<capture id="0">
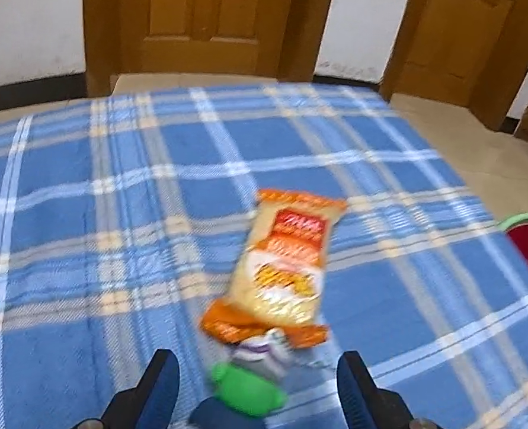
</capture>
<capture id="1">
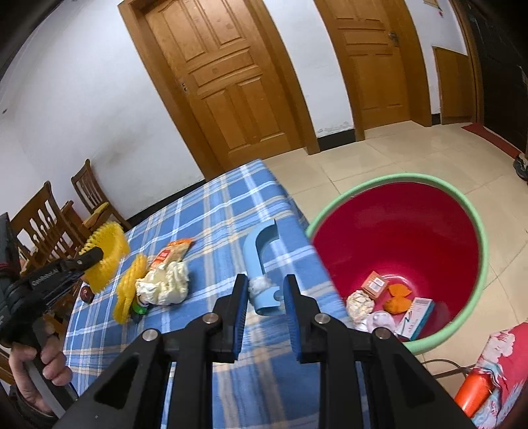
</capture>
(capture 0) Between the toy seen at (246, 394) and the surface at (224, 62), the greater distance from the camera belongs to the surface at (224, 62).
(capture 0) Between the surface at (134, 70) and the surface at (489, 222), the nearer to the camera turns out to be the surface at (489, 222).
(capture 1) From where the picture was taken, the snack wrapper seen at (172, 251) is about 0.26 m away.
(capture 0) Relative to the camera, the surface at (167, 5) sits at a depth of 1.42 m.
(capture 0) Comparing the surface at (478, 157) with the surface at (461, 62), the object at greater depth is the surface at (461, 62).
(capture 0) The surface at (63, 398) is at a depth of 0.12 m.
